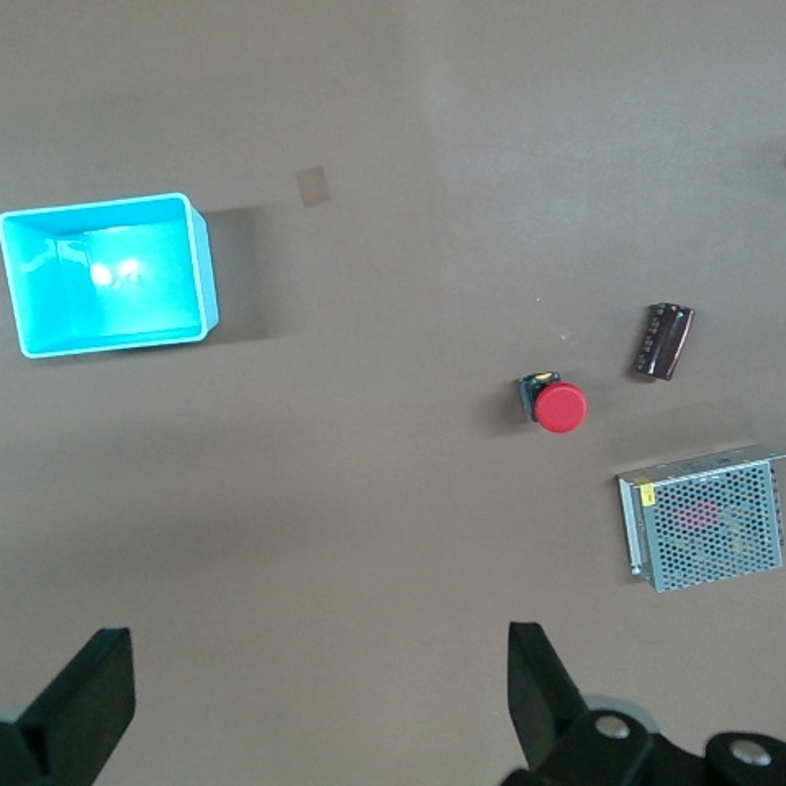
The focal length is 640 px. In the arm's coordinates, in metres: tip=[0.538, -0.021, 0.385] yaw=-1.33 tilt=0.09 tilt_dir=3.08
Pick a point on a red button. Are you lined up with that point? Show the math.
Red button: pixel (560, 408)
Spot straight below the gripper: (364, 393)
Error right in the picture ≈ 0.150 m
Error up in the picture ≈ -0.002 m
Picture right, in the arm's axes = (cos(yaw), sin(yaw)) = (cos(-1.33), sin(-1.33)) = (0.238, -0.971)
Picture up, in the arm's axes = (-sin(yaw), cos(yaw)) = (0.971, 0.238)
Move = error right * picture right + error up * picture up = 0.150 * (0.238, -0.971) + (-0.002) * (0.971, 0.238) = (0.034, -0.146) m
Target = tip + move = (0.538, -0.021) + (0.034, -0.146) = (0.572, -0.167) m
Distance to move = sqrt(0.034^2 + (-0.146)^2) = 0.150 m
Lined up (within 0.02 m)? 0.150 >= 0.02, so no
